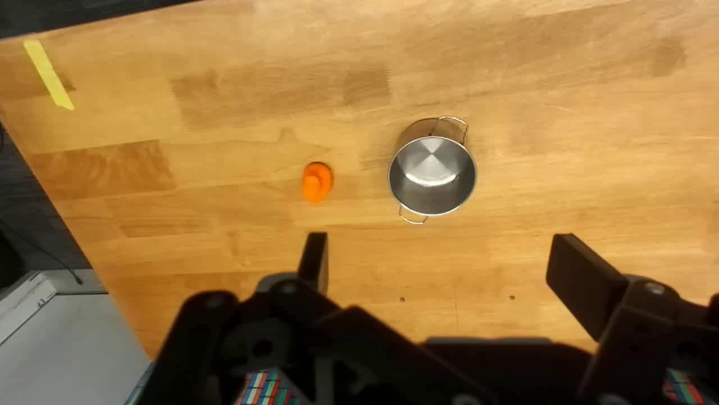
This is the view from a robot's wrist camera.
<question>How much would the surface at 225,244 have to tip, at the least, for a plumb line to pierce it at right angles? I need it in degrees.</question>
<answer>0</answer>
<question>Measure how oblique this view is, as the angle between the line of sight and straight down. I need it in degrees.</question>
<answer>32</answer>
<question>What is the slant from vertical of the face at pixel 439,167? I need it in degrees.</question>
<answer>86</answer>
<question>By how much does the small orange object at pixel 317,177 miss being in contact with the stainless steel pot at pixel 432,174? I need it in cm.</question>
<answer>8.0</answer>
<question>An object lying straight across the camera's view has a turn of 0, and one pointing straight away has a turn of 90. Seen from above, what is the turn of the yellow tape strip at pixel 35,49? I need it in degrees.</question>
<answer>81</answer>
